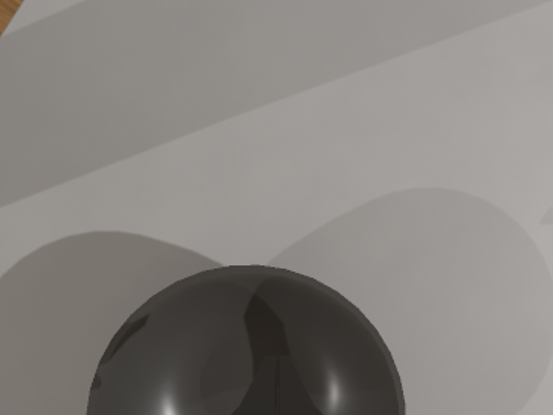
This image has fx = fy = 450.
1. Roughly how far is the point at (206, 156) from the bowl located at (217, 357) in the actual scene? Report lengths in centimetres. Reply in plain English.
A straight line from the point at (206, 156) to the bowl located at (217, 357) would be 10.6 centimetres long.
2. what is distance of the bowl located at (217, 357) to the camera
Report lengths in centimetres. Reply in plain English.
From the lens, the bowl located at (217, 357) is about 23.5 centimetres away.
3. what depth is the point at (517, 153) at
Report lengths in centimetres. Reply in plain English.
The range from the camera to the point at (517, 153) is 24.6 centimetres.
4. How far off is the point at (225, 55) from whoever took this picture? Report lengths in centimetres. Reply in plain English.
Seen from the camera, the point at (225, 55) lies at a depth of 24.3 centimetres.
5. How far into the scene is the point at (127, 29), counting from the camera? Report lengths in centimetres. Reply in plain English.
The z-distance from the camera to the point at (127, 29) is 24.2 centimetres.
6. is the point at (260, 324) further away than 14 centimetres from cam
yes
